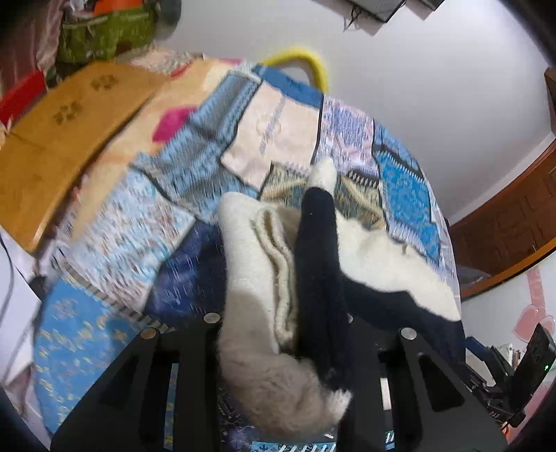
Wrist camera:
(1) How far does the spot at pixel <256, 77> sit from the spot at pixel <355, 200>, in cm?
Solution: 37.0 centimeters
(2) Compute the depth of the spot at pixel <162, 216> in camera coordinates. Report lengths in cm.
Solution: 21.1 centimeters
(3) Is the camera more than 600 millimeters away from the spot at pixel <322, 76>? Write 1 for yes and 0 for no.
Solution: 1
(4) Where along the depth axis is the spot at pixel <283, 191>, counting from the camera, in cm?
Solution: 35.6 centimeters
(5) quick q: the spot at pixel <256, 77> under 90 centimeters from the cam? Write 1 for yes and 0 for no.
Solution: 1
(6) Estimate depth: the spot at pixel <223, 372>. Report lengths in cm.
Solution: 6.7 centimeters
